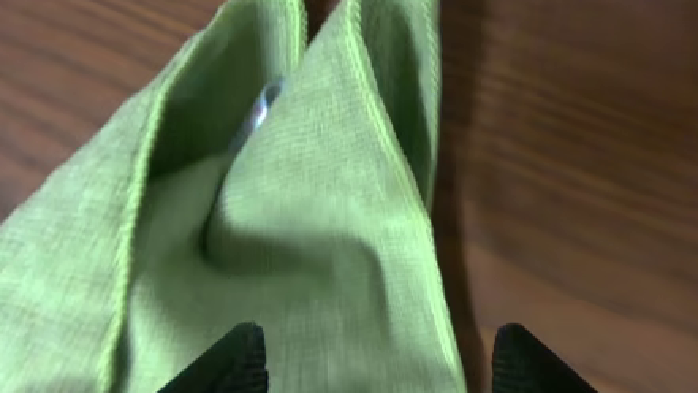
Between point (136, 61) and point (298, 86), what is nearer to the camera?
point (298, 86)

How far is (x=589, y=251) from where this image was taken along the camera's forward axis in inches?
6.89

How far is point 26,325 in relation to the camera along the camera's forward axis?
17.2cm

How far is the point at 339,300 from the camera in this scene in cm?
17.1

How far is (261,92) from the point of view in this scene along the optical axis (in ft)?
0.585

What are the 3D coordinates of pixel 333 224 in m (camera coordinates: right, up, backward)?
(-0.005, -0.009, -0.169)

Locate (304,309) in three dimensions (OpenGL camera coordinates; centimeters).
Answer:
(-1.4, -3.7, -17.1)

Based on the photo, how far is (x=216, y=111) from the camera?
0.575 feet

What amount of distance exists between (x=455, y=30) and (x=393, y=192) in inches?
2.56

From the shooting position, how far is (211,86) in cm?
17.0

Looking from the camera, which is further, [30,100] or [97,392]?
[30,100]

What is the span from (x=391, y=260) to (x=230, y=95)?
0.256ft

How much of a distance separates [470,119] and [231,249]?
0.308 ft

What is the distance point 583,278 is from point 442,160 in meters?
0.064

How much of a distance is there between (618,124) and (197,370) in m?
0.159

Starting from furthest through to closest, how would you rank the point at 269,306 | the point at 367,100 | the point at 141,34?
1. the point at 141,34
2. the point at 269,306
3. the point at 367,100

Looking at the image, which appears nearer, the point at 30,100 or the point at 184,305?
the point at 184,305

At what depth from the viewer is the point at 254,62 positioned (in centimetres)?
17.7

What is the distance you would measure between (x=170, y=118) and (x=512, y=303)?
5.14 inches

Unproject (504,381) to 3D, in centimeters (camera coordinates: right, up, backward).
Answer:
(2.7, -3.2, -8.9)

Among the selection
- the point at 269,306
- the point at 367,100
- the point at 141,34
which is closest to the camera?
the point at 367,100

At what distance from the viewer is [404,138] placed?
0.170 m

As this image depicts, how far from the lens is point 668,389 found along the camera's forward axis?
0.173m
